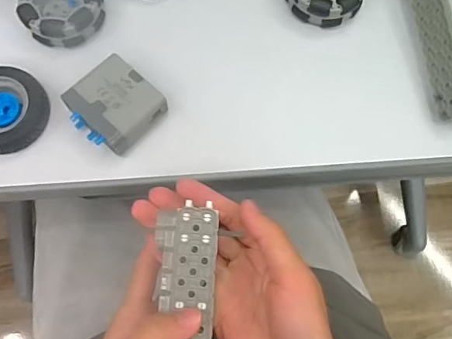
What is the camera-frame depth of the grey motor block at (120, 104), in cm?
33.6
